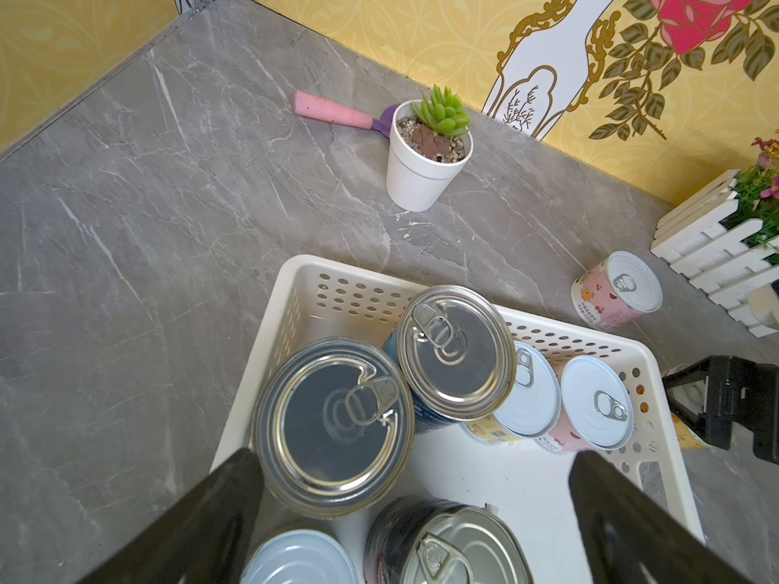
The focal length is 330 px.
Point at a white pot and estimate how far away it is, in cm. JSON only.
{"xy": [419, 177], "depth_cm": 34.8}
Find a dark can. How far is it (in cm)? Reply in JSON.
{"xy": [425, 534], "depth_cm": 16.9}
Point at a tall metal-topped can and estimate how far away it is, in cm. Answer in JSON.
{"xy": [452, 347], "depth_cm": 21.7}
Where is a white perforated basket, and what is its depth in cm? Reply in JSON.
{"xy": [328, 299], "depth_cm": 28.3}
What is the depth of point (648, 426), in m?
0.29
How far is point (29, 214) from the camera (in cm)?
27.8
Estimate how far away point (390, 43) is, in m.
0.52
